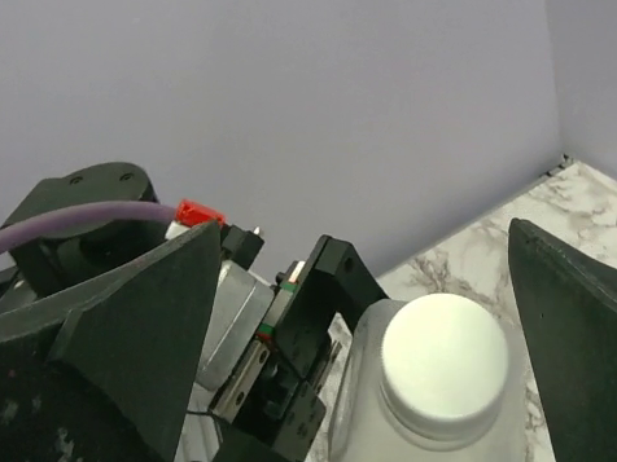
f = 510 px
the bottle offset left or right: Right: 0.020 m
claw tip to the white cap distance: 0.041 m
